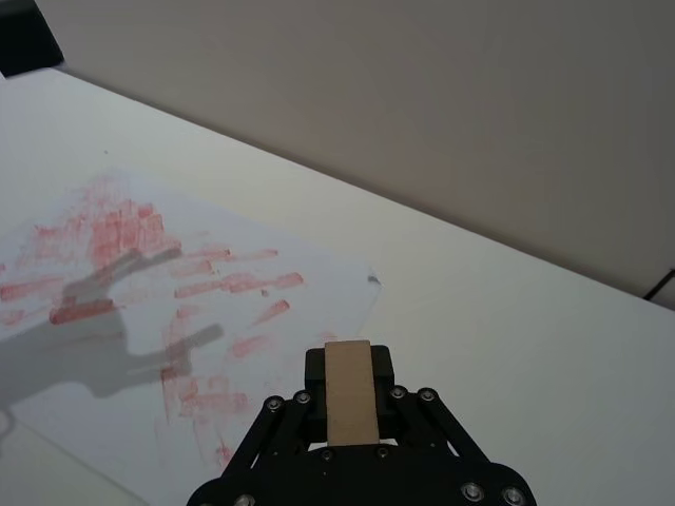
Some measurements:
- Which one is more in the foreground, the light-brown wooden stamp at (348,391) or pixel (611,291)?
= light-brown wooden stamp at (348,391)
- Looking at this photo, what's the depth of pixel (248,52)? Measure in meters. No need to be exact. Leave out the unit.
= 0.38
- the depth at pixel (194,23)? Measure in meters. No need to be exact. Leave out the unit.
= 0.39
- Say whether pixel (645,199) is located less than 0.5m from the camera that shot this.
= yes
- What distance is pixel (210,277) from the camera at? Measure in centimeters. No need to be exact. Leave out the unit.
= 32
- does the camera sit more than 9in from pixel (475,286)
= yes
